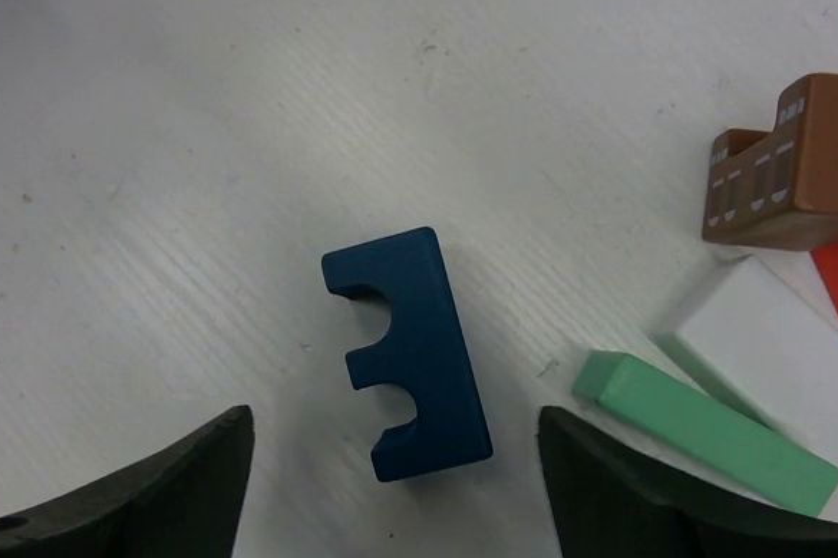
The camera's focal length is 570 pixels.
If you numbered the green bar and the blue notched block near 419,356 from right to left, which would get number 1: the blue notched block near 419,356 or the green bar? the green bar
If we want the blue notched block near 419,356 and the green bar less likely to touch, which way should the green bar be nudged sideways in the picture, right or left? right
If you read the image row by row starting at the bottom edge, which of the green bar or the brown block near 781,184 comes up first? the green bar
